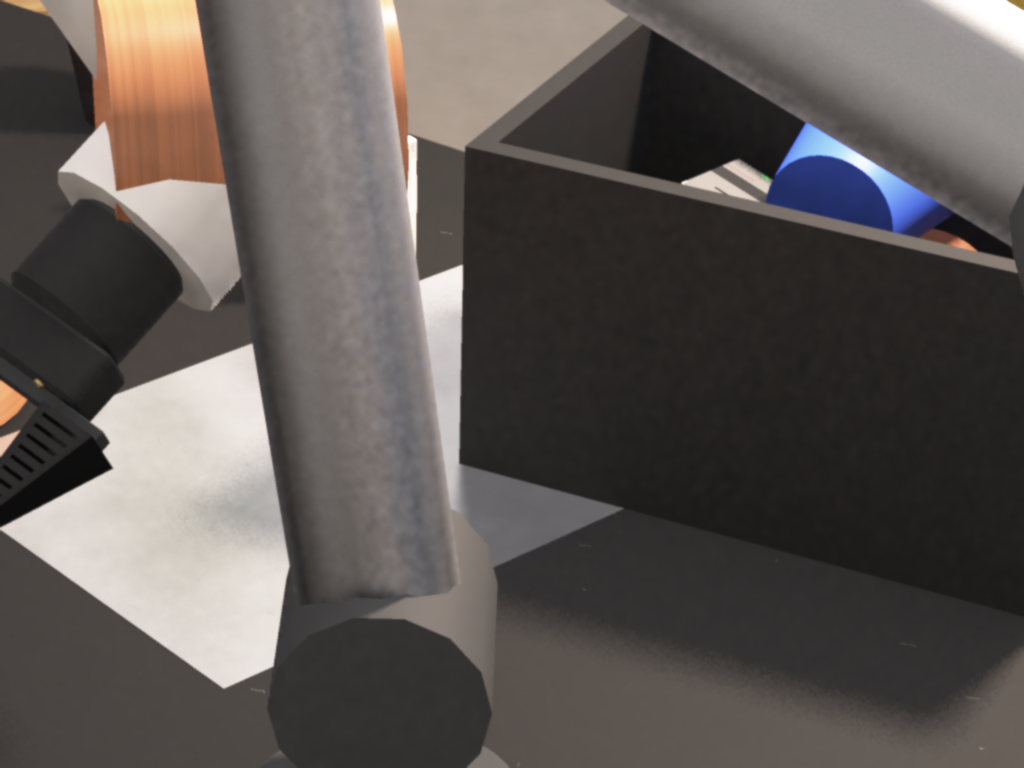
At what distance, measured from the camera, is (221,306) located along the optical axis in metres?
1.741

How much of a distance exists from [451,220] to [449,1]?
2.698m

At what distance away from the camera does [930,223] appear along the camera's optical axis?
1550mm

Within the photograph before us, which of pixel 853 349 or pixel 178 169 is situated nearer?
pixel 178 169

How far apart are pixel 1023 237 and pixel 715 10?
0.398 ft

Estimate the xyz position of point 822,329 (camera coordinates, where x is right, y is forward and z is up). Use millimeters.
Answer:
(140, 1474, 24)

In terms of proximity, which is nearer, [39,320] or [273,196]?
[273,196]

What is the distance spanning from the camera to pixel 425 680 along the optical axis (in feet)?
4.010

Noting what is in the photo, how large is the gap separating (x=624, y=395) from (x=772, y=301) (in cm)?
9.7

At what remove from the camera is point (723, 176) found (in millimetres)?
1627

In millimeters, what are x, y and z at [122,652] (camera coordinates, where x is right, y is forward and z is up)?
(-172, 1449, -119)

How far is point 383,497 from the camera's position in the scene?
3.947 ft

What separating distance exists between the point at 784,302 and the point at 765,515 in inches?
4.43

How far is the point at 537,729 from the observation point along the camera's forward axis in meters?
1.405

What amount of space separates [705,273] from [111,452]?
1.038 ft

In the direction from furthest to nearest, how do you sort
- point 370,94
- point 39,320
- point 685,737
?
point 685,737 → point 39,320 → point 370,94

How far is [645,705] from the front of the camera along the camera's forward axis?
1422 mm

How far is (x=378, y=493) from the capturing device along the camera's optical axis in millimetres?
1201

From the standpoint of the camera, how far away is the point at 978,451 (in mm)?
1465

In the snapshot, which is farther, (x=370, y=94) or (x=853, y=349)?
(x=853, y=349)

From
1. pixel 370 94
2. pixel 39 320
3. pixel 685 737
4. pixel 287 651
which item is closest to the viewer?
pixel 370 94

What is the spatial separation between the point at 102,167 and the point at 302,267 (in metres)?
0.175

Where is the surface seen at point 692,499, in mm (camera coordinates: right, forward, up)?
(85, 1547, -54)
